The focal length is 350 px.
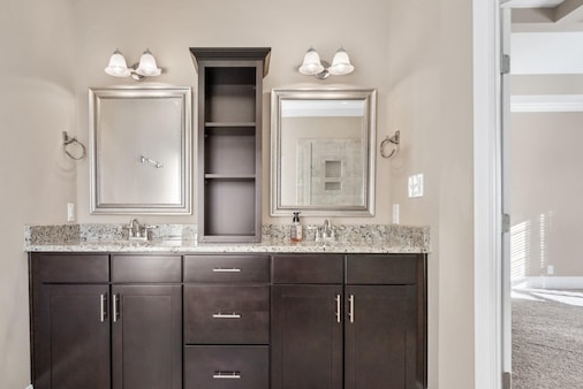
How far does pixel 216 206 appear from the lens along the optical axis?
96.2 inches

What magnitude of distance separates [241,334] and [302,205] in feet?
3.23

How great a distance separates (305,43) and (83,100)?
5.32ft

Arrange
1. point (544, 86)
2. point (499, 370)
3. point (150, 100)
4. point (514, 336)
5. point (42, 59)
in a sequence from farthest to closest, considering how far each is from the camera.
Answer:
point (544, 86), point (514, 336), point (150, 100), point (42, 59), point (499, 370)

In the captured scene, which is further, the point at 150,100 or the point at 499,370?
the point at 150,100

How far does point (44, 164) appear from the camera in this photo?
2063mm

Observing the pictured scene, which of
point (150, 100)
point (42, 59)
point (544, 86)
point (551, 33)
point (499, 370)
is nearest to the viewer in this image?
point (499, 370)

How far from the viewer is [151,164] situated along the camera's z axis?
8.02ft

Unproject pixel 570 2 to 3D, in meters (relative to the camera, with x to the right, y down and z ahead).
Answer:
(2.31, -1.58, 3.15)

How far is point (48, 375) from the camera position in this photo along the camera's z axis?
1824 mm

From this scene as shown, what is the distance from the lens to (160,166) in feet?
8.04

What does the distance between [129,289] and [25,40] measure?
1496mm

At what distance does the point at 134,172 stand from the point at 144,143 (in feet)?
0.71

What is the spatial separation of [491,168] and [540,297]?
12.9 ft

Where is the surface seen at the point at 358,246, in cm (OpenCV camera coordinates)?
(37, 30, 199)

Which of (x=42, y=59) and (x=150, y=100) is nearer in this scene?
(x=42, y=59)

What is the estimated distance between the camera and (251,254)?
6.34ft

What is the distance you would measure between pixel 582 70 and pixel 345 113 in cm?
418

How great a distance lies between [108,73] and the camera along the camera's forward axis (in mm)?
2344

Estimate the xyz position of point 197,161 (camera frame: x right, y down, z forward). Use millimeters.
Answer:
(-642, -221, 2369)

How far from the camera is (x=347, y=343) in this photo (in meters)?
1.92

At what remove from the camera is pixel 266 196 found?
8.19 ft

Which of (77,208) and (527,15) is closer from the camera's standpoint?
(77,208)
